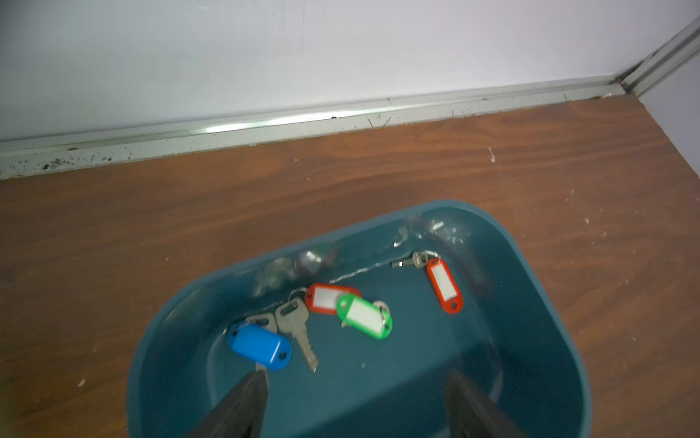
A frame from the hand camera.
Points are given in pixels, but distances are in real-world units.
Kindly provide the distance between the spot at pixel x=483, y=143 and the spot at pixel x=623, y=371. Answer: about 25.2 centimetres
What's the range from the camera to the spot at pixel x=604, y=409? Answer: about 21.4 centimetres
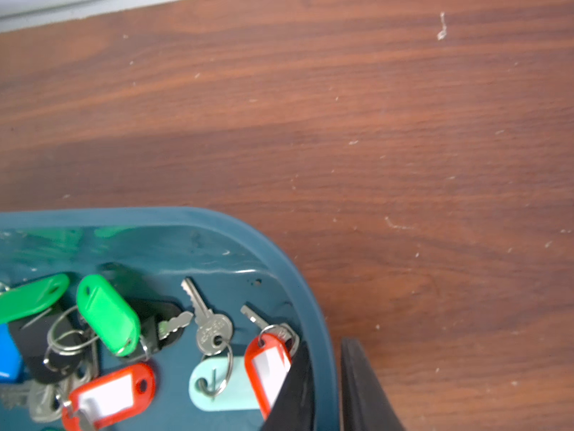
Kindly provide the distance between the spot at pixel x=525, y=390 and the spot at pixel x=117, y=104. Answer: about 30.2 centimetres
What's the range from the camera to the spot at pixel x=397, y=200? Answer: about 13.5 centimetres
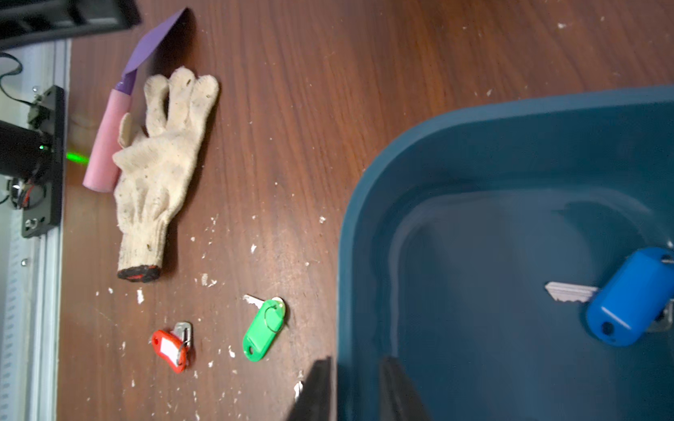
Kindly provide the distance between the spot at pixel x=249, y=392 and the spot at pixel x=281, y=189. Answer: about 14.6 centimetres
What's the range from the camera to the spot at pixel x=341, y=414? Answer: about 7.8 centimetres
